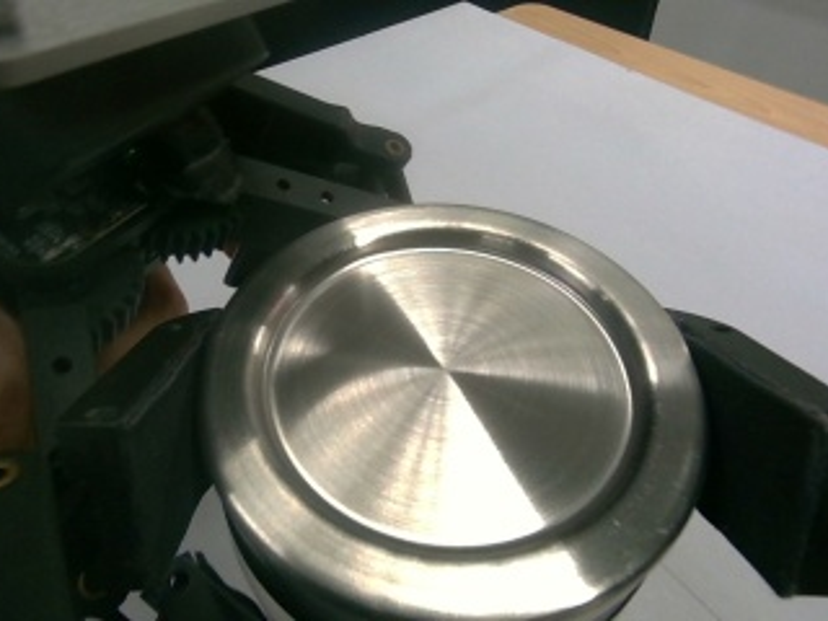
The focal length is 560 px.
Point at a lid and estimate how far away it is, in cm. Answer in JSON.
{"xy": [451, 438], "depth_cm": 6.9}
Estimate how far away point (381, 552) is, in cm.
6.0
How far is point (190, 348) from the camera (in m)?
0.075
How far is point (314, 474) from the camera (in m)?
0.065
